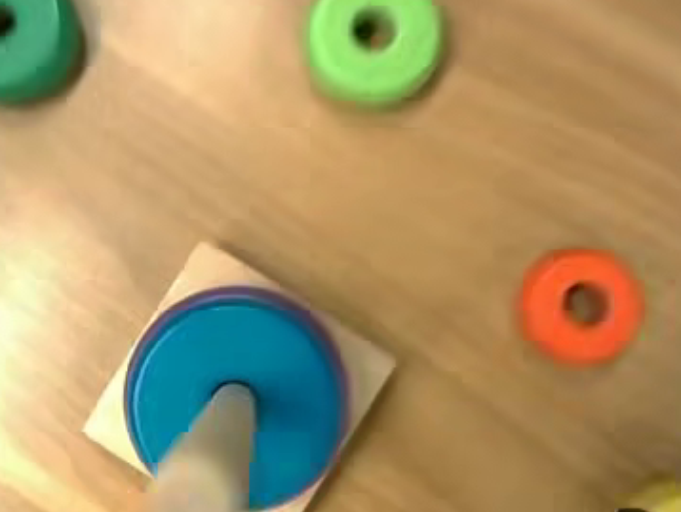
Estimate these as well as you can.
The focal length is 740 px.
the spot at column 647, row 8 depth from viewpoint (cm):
31.3
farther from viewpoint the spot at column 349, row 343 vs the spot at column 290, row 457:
spot at column 349, row 343
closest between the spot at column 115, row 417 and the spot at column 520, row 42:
spot at column 115, row 417
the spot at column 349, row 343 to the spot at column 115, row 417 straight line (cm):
9.0
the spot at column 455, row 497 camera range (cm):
28.7
